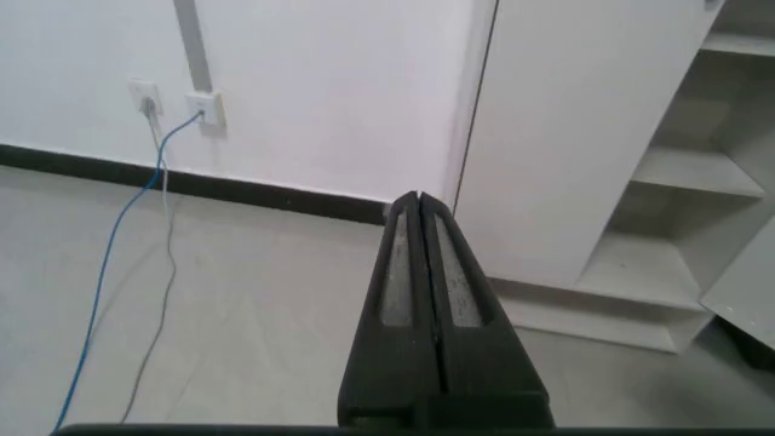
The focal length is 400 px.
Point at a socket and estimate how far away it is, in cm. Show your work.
Position in the image: (206, 102)
Edge pixels: (204, 94), (206, 124)
Size in pixels = √((206 - 204)² + (124 - 94)²) = 30 px
Actual size ≈ 5.6 cm
Depth = focal length × actual size / size in pixels = 400 × 5.6 / 30 = 74.7 cm
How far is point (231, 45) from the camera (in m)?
0.68
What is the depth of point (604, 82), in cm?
42.0
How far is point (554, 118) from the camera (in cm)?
45.2
